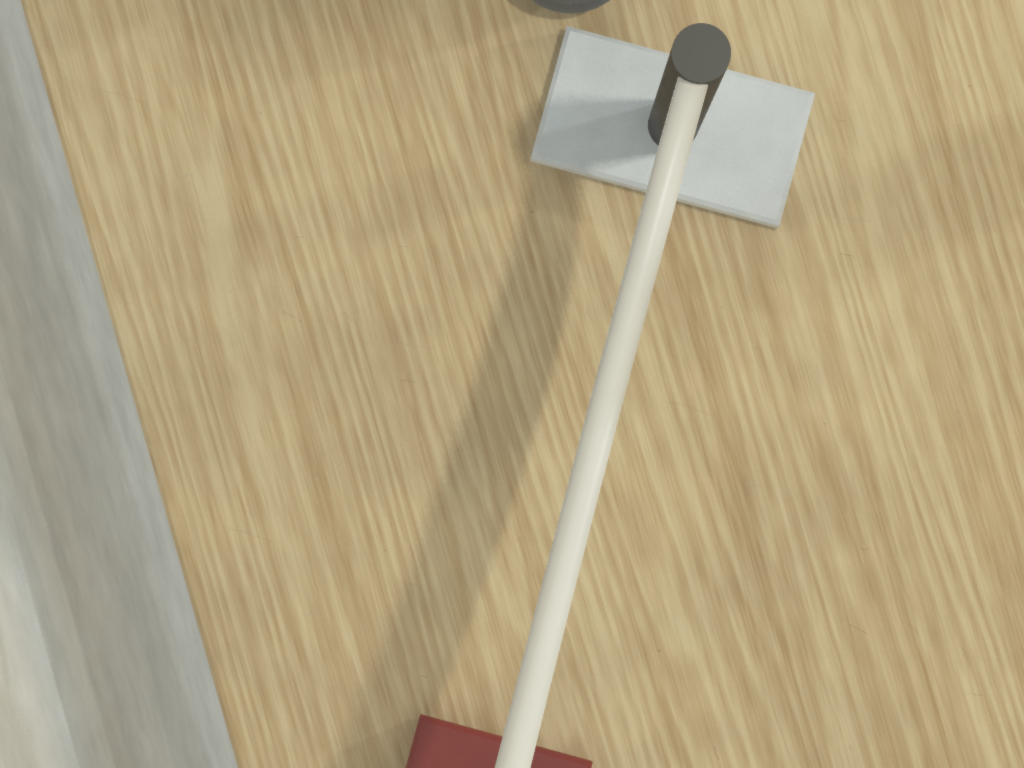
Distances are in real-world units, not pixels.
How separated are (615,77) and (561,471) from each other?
0.173m

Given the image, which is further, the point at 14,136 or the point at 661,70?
the point at 14,136

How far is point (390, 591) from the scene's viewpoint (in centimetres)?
145.6

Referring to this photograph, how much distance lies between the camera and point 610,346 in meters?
1.230

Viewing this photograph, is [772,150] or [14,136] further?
[14,136]

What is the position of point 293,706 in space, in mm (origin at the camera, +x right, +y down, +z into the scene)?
(-95, 140, 1453)

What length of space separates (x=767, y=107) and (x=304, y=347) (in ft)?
0.744

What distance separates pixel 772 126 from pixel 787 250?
55mm

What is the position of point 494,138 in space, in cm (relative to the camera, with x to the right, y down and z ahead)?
(-0.8, -10.7, 146.5)

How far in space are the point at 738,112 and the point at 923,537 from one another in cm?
20.2

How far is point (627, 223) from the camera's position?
57.60 inches

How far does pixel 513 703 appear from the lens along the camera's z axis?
1.138 meters

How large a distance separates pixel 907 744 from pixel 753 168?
259 mm

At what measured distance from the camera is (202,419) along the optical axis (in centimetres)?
145.9

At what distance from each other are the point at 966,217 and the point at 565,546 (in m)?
0.355

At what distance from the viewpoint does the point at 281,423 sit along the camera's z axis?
1459 mm

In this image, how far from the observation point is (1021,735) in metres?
1.453

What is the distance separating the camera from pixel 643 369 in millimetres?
1460

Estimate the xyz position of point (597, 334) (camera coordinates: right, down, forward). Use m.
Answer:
(0.037, -0.022, 1.461)

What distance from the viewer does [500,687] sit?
1454 mm
